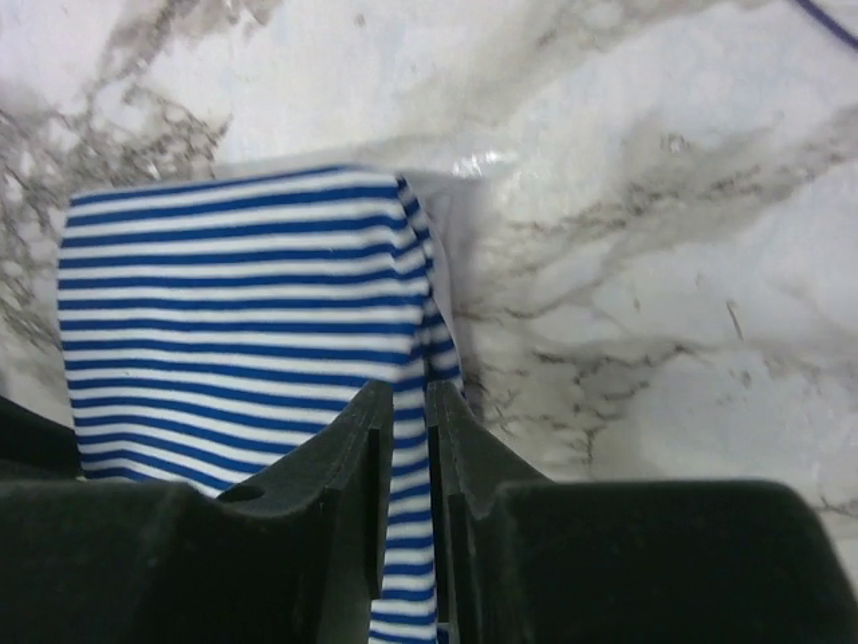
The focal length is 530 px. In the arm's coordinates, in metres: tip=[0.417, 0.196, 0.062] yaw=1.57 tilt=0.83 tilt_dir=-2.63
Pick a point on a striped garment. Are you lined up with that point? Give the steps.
Striped garment: at (231, 309)
Going straight down, the gripper lands at: (476, 360)
Gap right in the image: about -0.097 m
Gap up in the image: about 0.016 m
Image right, in the arm's axes = (cos(yaw), sin(yaw)) = (cos(1.57), sin(1.57)) = (0.001, 1.000)
Image up, in the arm's axes = (-sin(yaw), cos(yaw)) = (-1.000, 0.001)
Move = gap right * image right + gap up * image up = -0.097 * (0.001, 1.000) + 0.016 * (-1.000, 0.001) = (-0.016, -0.097) m
New position = tip + move = (0.417, 0.196) + (-0.016, -0.097) = (0.401, 0.099) m
Length of the move = sqrt((-0.016)^2 + (-0.097)^2) = 0.098 m
Lined up (within 0.02 m)? 0.098 >= 0.02, so no
